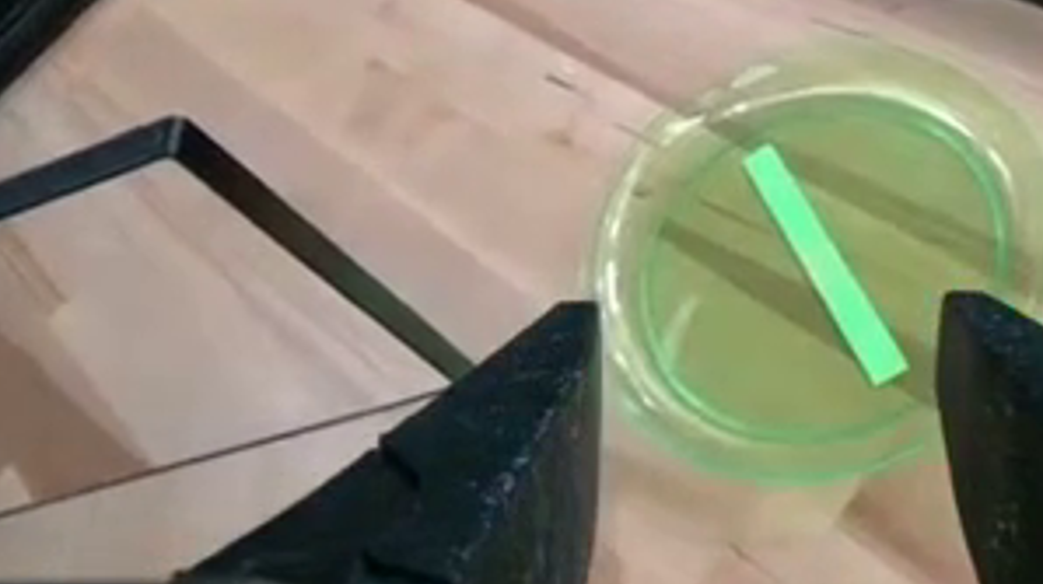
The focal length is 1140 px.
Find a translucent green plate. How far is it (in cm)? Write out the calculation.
Position in the image: (911, 152)
Edge pixels: (666, 441), (964, 75)
Size in pixels = sqrt((964 - 666)^2 + (441 - 75)^2) = 472 px
True size ≈ 15.8 cm
Depth = focal length * true size / size in pixels = 1140 * 15.8 / 472 = 38.2 cm
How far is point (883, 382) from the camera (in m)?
0.341
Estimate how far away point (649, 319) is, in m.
0.385
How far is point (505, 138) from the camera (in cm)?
45.6
